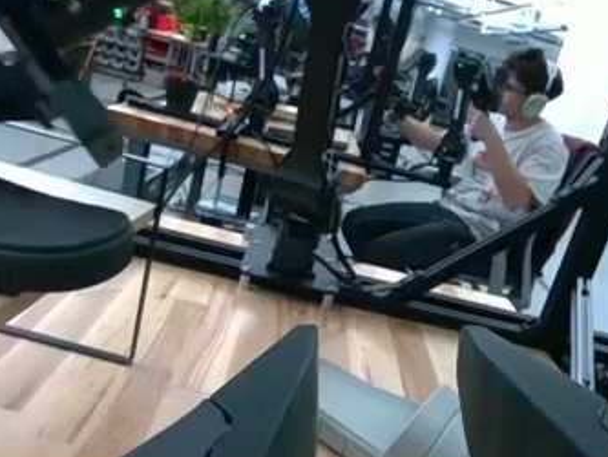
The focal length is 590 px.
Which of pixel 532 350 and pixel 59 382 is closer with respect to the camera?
pixel 59 382

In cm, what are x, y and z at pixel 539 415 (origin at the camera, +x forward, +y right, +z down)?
(6.8, 2.8, 2.2)

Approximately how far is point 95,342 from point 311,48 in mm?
371

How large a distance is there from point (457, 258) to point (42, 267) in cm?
56.8

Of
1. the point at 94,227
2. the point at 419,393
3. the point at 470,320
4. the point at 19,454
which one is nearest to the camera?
the point at 94,227

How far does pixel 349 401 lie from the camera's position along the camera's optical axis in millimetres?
495

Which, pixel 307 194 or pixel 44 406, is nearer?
pixel 44 406

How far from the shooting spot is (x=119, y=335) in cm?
57.2

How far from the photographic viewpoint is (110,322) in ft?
1.94

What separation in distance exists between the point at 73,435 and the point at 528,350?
58.5 cm

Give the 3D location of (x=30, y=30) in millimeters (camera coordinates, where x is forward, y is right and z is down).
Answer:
(337, -148, -108)

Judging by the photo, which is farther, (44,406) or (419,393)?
(419,393)

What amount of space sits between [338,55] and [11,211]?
41.2cm

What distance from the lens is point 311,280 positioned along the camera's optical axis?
76.1 centimetres

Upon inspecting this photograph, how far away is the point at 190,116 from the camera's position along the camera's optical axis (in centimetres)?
192.7

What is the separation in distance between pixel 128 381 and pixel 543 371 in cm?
47.7

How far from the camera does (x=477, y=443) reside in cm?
8.9

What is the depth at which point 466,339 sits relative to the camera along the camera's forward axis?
0.10m

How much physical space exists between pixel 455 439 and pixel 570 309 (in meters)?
0.40

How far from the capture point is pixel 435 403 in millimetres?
456

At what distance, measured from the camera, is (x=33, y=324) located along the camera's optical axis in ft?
1.83

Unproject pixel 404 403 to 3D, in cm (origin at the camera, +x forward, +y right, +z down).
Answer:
(50.6, 8.8, 15.3)

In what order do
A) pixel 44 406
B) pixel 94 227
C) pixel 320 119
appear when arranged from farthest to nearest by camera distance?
pixel 320 119, pixel 44 406, pixel 94 227
